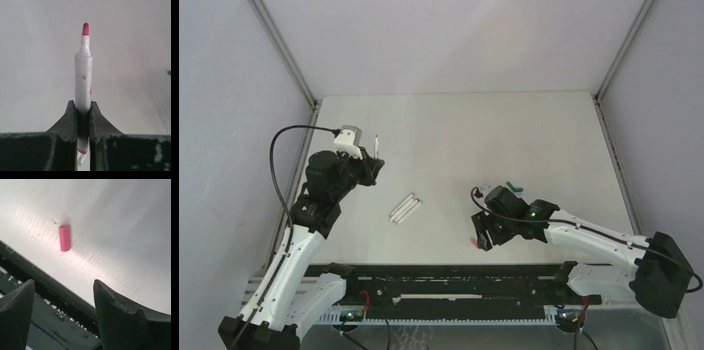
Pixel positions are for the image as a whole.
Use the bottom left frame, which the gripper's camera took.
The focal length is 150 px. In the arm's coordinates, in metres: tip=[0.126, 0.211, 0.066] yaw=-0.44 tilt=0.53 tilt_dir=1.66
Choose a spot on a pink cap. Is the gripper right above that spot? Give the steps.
Pink cap: pixel (64, 238)
Where the gripper would land: (77, 258)
Offset right in the picture ≈ -0.016 m
Offset up in the picture ≈ 0.028 m
Picture right, in the arm's axes = (cos(yaw), sin(yaw)) = (cos(-0.44), sin(-0.44)) = (0.905, -0.426)
Picture up, in the arm's axes = (-sin(yaw), cos(yaw)) = (0.426, 0.905)
Move = offset right × picture right + offset up × picture up = -0.016 × (0.905, -0.426) + 0.028 × (0.426, 0.905) = (-0.003, 0.032) m
Goal = tip + move = (0.126, 0.211) + (-0.003, 0.032) = (0.123, 0.243) m
Length of the move = √((-0.003)² + 0.032²) = 0.032 m
Lined up (within 0.02 m)? 0.032 ≥ 0.02, so no
